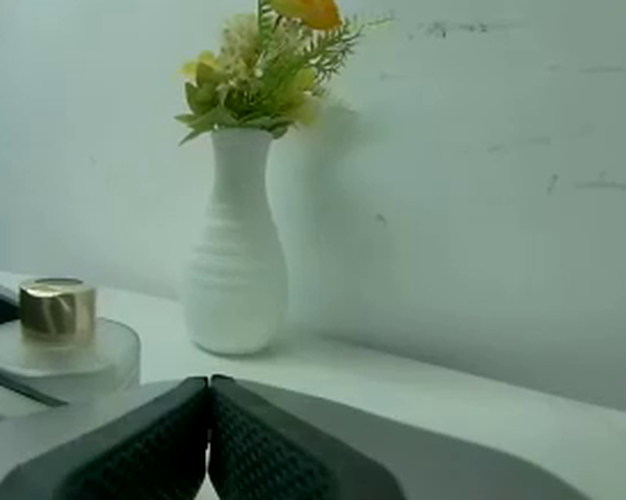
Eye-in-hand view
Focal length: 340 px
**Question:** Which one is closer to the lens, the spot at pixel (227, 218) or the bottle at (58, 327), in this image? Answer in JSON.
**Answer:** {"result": "bottle at (58, 327)"}

